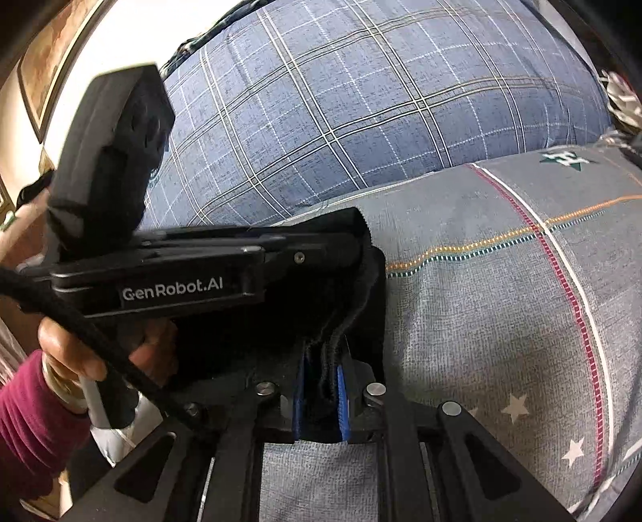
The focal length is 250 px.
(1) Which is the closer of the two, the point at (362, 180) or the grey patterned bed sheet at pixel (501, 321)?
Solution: the grey patterned bed sheet at pixel (501, 321)
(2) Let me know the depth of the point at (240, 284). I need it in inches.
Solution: 2.9 inches
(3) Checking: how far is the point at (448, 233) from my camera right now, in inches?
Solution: 7.6 inches
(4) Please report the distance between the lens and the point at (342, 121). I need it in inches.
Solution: 13.1 inches
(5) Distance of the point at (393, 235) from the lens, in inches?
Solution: 9.0 inches
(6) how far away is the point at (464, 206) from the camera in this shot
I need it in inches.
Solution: 8.2 inches
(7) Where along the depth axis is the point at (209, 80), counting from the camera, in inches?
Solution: 13.3 inches
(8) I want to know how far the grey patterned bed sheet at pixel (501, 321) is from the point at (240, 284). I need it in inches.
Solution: 5.8 inches
